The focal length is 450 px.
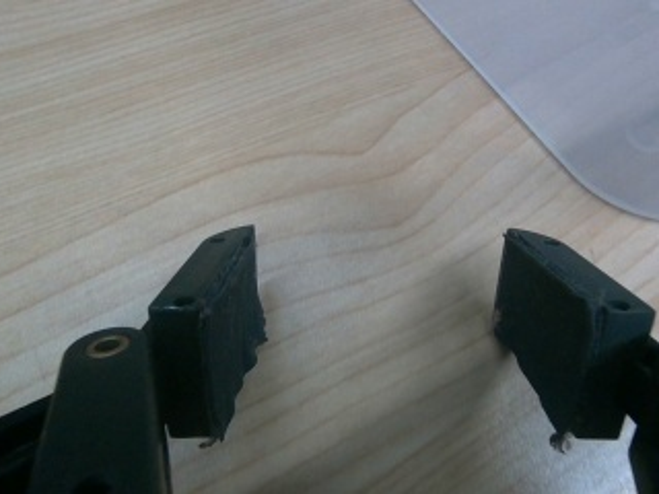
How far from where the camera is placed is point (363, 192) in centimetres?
12.4

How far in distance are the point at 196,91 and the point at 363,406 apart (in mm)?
108

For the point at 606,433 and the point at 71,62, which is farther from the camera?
the point at 71,62

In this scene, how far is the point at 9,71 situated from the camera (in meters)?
0.150

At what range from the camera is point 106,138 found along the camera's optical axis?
13.6 centimetres

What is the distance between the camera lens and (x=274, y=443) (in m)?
0.096

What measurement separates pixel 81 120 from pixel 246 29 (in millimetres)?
62

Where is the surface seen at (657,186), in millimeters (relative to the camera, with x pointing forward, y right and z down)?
(122, 92, -17)

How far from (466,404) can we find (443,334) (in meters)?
0.016

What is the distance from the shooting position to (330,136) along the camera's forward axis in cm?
13.4

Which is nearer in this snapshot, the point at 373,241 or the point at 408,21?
the point at 373,241

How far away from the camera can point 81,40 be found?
0.156m

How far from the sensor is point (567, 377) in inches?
2.76

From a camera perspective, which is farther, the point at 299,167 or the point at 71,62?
the point at 71,62

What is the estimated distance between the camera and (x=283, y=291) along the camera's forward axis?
0.369 ft

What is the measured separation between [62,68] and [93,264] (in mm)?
77

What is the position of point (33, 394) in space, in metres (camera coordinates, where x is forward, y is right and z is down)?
(0.103, -0.068, 0.034)

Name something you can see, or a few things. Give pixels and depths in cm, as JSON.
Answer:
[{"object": "box", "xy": [645, 93], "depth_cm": 13.7}]
